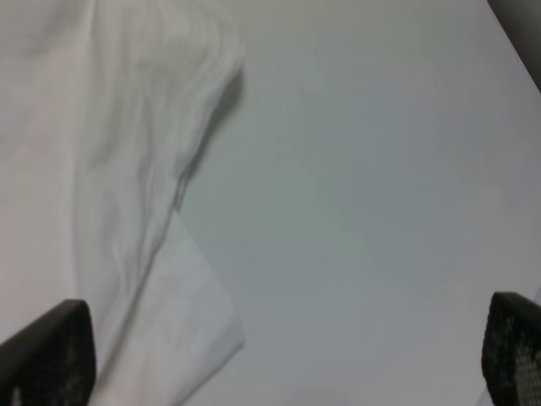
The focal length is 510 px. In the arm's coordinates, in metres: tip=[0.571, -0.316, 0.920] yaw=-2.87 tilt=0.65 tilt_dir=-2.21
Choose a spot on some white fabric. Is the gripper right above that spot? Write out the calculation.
White fabric: pixel (113, 84)
Spot straight below the gripper: (107, 262)
Error right in the image ≈ 0.003 m
Error up in the image ≈ 0.094 m
Image right, in the arm's axes = (cos(yaw), sin(yaw)) = (cos(-2.87), sin(-2.87)) = (-0.963, -0.268)
Image up, in the arm's axes = (-sin(yaw), cos(yaw)) = (0.268, -0.963)
Move = error right * image right + error up * image up = 0.003 * (-0.963, -0.268) + 0.094 * (0.268, -0.963) = (0.022, -0.091) m
New position = tip + move = (0.571, -0.316) + (0.022, -0.091) = (0.593, -0.407) m
Distance to move = sqrt(0.022^2 + (-0.091)^2) = 0.094 m
Lined up (within 0.02 m)? 0.094 >= 0.02, so no
